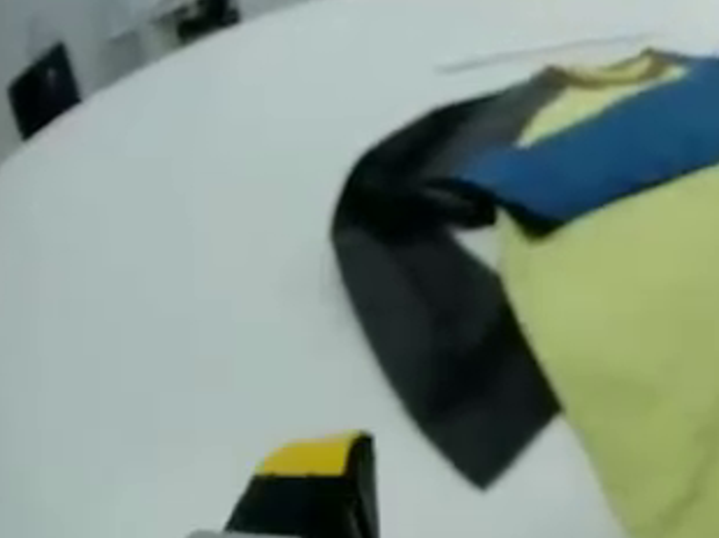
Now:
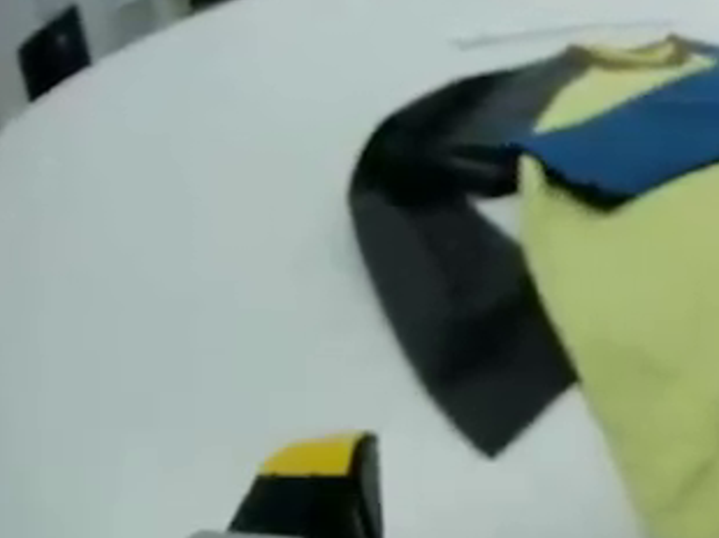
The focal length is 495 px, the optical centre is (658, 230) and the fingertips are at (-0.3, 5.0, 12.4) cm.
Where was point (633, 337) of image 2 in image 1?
[615, 358]
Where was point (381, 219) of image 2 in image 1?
[364, 255]
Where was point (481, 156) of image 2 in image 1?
[456, 186]
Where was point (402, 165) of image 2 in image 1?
[382, 200]
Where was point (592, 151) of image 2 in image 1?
[566, 171]
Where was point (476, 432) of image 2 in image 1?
[466, 464]
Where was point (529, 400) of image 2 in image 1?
[517, 431]
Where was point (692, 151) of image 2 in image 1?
[666, 164]
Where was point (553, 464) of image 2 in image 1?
[542, 494]
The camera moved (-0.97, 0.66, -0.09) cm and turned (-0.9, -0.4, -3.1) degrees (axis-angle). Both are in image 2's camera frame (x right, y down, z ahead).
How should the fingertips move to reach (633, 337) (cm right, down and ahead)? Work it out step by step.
In image 1: (615, 358)
Lens distortion: small
Without the rotation = (615, 358) rotated by (0.9, 0.4, 3.1) degrees = (612, 347)
Disparity in x = 612 - 633 = -21 px
Pixels from centre = 612 - 658 = -46 px
Depth = (focal length * move right - pixels from centre * move ahead) / disparity = (495 * (-0.97) - (-46) * (-0.09)) / (-21) = (-480.15 - 4.14) / (-21) = -484.29 / (-21) = 23.1 cm
Right of the camera = (x - centre x) * depth / focal length = (633 - 658) * 23.1 / 495 = -1.2 cm
Down from the camera = (y - centre y) * depth / focal length = (337 - 230) * 23.1 / 495 = 5.0 cm
From the fingertips = (right, down, depth) - fingertips = (-1.2, 5.0, 23.1) - (-0.3, 5.0, 12.4) = (-0.9, 0.0, 10.7) cm
Would the fingertips close on that exact spot? no
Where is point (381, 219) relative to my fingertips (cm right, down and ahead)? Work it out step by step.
In image 1: (364, 255)
Lens distortion: too large to triangulate
Depth ≈ 25.0 cm
Right of the camera ≈ -15.8 cm
Down from the camera ≈ -0.6 cm
From the fingertips = (right, down, depth) - fingertips = (-15.8, -0.6, 25.0) - (-0.3, 5.0, 12.4) = (-15.5, -5.6, 12.6) cm
Would the fingertips close on that exact spot? no
